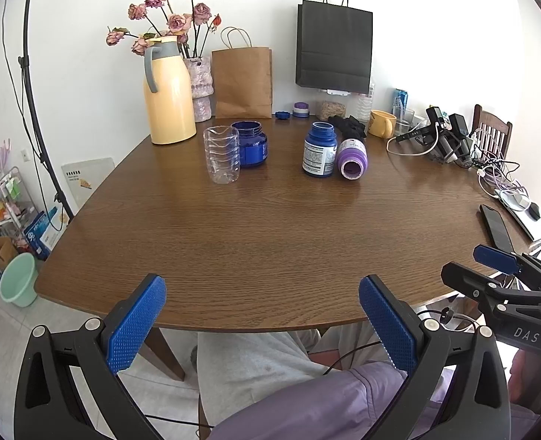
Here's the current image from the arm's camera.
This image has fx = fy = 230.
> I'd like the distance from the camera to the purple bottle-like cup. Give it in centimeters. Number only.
40.1
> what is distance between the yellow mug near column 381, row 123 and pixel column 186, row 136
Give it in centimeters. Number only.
60.7
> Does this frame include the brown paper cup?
no
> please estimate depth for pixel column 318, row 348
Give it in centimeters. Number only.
42.0
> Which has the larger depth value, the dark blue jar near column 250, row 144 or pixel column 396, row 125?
pixel column 396, row 125
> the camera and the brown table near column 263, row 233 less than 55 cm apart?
yes
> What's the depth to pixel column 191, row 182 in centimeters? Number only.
41.6
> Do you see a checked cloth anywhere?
no
